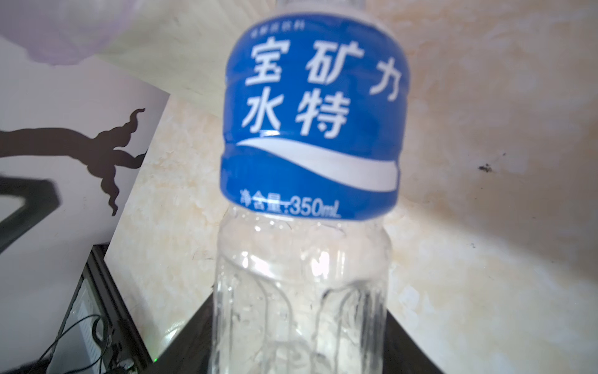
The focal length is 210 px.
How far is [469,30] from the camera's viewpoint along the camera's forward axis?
199 millimetres

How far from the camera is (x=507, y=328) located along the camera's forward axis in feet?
0.532

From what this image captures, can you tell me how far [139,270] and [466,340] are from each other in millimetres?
475

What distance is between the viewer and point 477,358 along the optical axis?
0.167m

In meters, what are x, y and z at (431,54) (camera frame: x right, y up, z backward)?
(0.133, 0.124, -0.211)

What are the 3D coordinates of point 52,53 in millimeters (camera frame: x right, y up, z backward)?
(-158, 80, -124)

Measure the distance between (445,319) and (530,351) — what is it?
1.85 inches

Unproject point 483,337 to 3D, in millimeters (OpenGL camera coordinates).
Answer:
(136, -104, -167)

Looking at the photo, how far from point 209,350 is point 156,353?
1.240 ft

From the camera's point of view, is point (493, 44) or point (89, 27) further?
point (493, 44)

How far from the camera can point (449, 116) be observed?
0.645ft

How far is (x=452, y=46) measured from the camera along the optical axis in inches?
8.03

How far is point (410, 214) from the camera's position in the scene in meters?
0.200

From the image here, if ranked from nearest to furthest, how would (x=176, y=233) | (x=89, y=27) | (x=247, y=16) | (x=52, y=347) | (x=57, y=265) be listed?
(x=89, y=27) → (x=247, y=16) → (x=176, y=233) → (x=57, y=265) → (x=52, y=347)

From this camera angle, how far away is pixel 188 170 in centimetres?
36.4

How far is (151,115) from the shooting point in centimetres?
48.5

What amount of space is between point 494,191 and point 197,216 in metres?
0.359

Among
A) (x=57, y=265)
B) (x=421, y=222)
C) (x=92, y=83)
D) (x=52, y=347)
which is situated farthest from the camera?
(x=52, y=347)

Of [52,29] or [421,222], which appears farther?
[421,222]

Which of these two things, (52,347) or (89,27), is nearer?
(89,27)

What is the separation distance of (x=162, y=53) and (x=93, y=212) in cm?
50.1

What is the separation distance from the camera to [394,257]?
0.658 feet

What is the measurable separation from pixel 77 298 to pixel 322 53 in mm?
715
